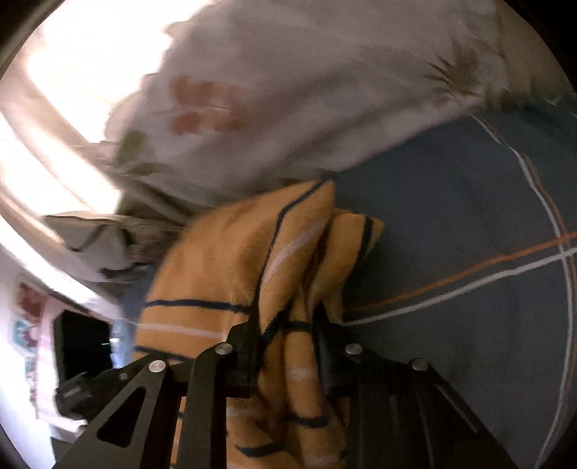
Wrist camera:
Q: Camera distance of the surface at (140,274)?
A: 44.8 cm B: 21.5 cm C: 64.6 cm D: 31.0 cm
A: A
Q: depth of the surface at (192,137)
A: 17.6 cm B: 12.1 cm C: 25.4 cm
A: A
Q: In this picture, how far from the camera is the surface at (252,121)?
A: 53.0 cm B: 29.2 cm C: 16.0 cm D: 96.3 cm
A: C
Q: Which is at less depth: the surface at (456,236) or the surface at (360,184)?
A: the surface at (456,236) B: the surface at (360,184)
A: A
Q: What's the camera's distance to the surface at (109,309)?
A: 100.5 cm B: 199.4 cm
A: A
